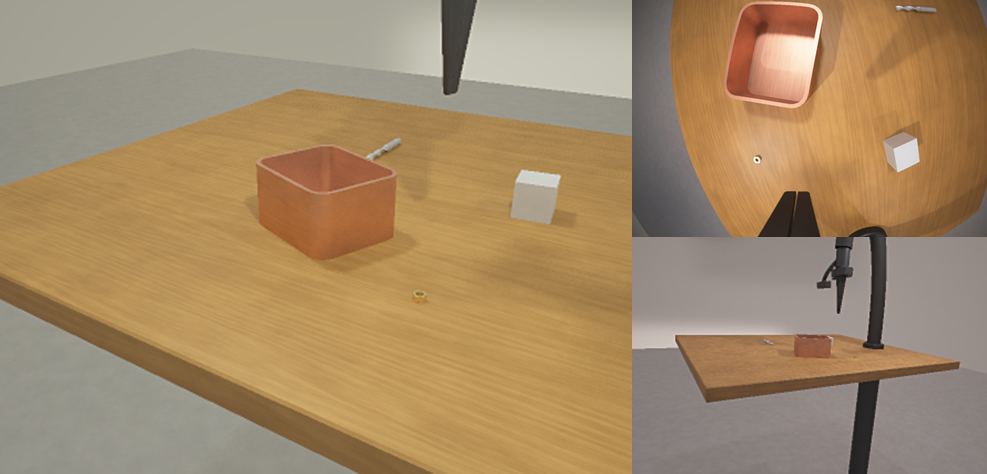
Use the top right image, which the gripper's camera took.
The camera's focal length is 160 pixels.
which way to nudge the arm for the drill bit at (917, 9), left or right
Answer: That's right.
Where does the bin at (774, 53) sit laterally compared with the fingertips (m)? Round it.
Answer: Maybe 0.04 m to the left.
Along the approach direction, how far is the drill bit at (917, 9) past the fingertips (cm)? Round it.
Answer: 13 cm or so.
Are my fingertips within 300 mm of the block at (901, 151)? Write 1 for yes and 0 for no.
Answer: 1
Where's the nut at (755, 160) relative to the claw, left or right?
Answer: Left, that's it.
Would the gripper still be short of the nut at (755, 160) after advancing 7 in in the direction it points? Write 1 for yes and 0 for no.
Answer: 0
